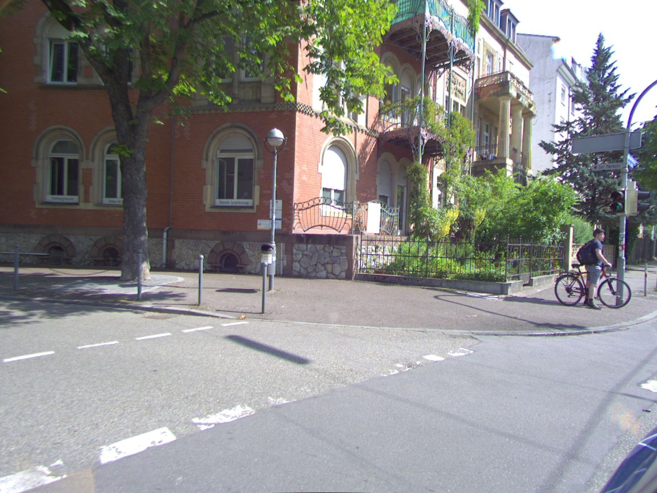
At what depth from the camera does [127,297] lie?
27.9ft

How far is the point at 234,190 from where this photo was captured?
44.4 ft

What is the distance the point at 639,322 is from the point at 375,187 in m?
9.59

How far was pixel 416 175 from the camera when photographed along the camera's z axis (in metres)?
15.0

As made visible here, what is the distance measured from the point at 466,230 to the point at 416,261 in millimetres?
6644

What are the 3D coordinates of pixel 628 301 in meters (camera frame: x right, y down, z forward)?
(7.19, 1.27, 9.86)

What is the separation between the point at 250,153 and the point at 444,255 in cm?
737

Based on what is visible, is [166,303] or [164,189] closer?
[166,303]

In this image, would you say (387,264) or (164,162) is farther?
(164,162)

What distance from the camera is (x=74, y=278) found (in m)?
10.7

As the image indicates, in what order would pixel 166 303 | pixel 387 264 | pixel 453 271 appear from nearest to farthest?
pixel 166 303 → pixel 453 271 → pixel 387 264

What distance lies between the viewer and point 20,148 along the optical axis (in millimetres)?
14268

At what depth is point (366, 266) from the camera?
1256 centimetres

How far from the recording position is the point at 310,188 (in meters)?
13.3

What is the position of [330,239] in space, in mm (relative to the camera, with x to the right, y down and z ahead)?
(65, -207, 12367)

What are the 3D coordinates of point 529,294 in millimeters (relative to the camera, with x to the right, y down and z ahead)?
(5203, 1191, 10592)

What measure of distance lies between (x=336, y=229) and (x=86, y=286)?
7.82m

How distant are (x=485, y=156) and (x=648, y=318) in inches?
657

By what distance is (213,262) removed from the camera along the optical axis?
13.3m

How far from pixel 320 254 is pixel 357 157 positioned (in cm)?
447

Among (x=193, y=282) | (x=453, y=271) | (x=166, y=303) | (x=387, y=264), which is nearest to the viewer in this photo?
(x=166, y=303)

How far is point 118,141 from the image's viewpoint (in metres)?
10.3

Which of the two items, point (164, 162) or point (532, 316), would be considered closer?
point (532, 316)
